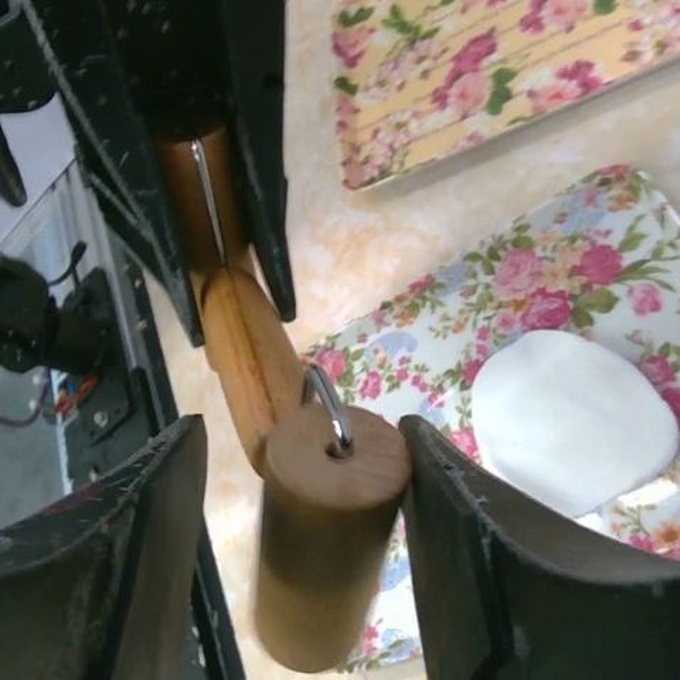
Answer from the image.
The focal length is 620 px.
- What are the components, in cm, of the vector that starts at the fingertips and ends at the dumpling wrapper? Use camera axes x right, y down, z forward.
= (14.3, 2.4, 18.2)
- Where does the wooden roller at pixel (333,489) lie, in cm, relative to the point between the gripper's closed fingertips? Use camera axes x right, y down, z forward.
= (0.7, 0.7, -3.1)
